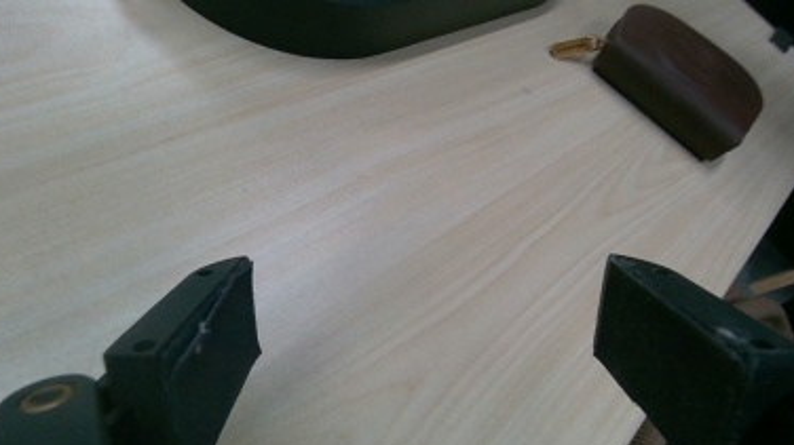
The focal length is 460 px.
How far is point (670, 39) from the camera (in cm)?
29.4
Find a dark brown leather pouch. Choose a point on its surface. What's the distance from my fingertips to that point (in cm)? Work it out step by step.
Where the fingertips would meet: at (423, 279), depth ≈ 11.2 cm
Dark brown leather pouch: at (678, 79), depth ≈ 27.3 cm
Forward = object depth − fingertip depth = 27.3 − 11.2 = 16.1 cm
Right of the fingertips ≈ 16.9 cm
Down from the fingertips ≈ -11.1 cm
Distance = √(forward² + right² + down²) = √(16.1² + 16.9² + (-11.1)²) = 25.8 cm
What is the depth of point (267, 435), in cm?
13.2
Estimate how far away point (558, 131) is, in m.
0.250
